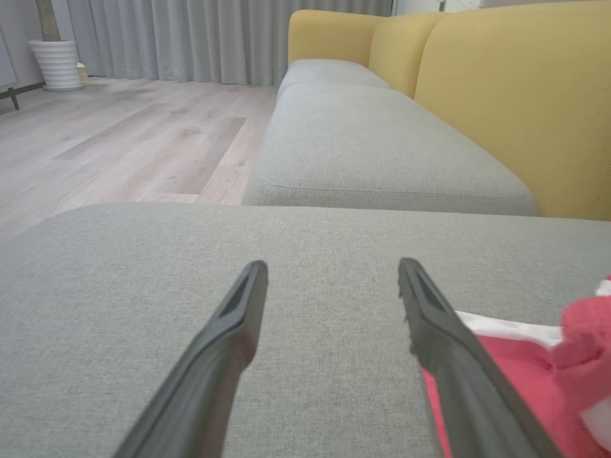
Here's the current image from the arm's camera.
Operator: Compare pixel <414, 179> with pixel <351, 122>: which one is closer to the camera?
Robot: pixel <414, 179>
Operator: Report the point-to-point distance between pixel <351, 122> and pixel <183, 75>. In cm, please. Number only.
Robot: 330.5
Operator: What's the camera's distance to pixel <309, 337>? In cm, please. Number only.
Robot: 23.5
Operator: Now determine: pixel <457, 19> or pixel <183, 75>, which is farther from the camera?
Robot: pixel <183, 75>
